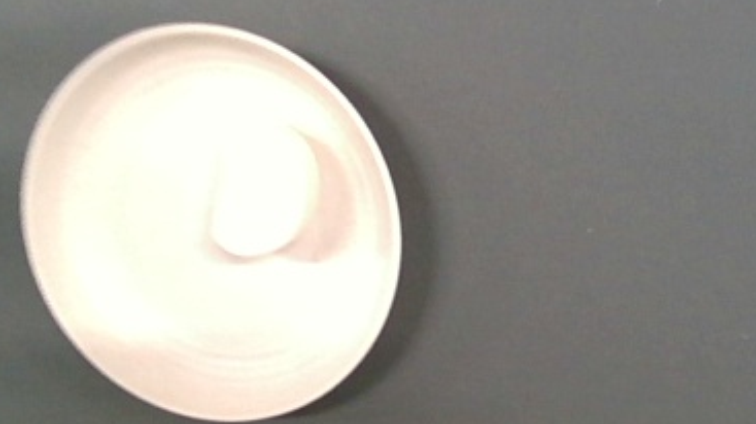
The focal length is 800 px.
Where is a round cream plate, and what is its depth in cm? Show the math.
Position in the image: (211, 223)
Opposite edges: (67, 78), (354, 365)
Apparent span = sqrt((354 - 67)^2 + (365 - 78)^2) = 406 px
Actual span: about 19.8 cm
Distance = focal length * actual span / apparent span = 800 * 19.8 / 406 = 39.0 cm
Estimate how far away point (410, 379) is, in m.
0.41
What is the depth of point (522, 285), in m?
0.39
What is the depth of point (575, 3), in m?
0.36
